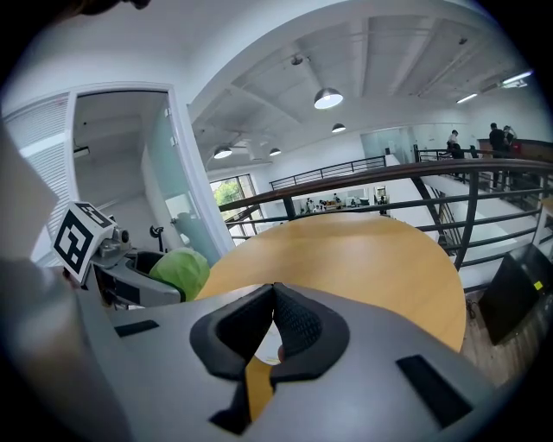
pixel [301, 154] camera range: 5.94 meters.
depth order pixel [268, 256] vs pixel [267, 171] - farther: Pixel [267, 171].
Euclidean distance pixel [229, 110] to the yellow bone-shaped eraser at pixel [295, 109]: Not in frame.
depth to the cabbage at pixel [180, 271]: 0.13 meters.
